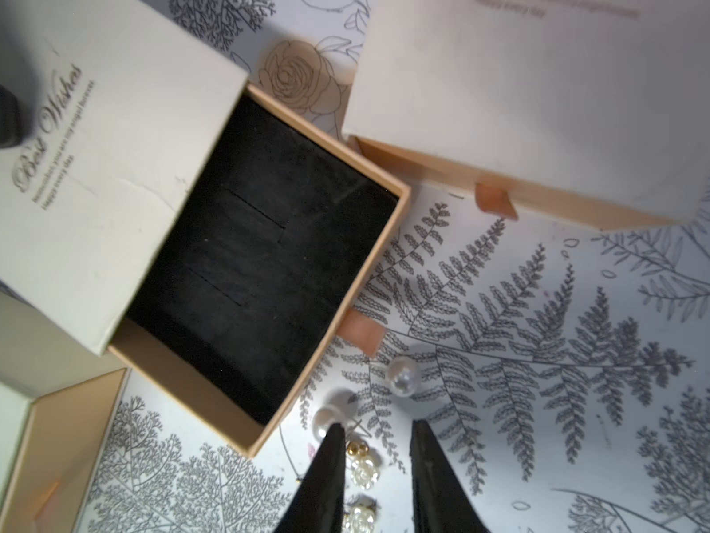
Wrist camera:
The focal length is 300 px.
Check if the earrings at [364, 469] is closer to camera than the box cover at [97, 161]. no
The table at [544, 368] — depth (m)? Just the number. 0.106
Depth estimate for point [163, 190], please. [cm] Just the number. 9.2
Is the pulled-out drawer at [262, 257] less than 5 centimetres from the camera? no
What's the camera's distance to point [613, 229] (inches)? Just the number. 3.8
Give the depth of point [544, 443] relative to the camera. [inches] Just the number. 4.2
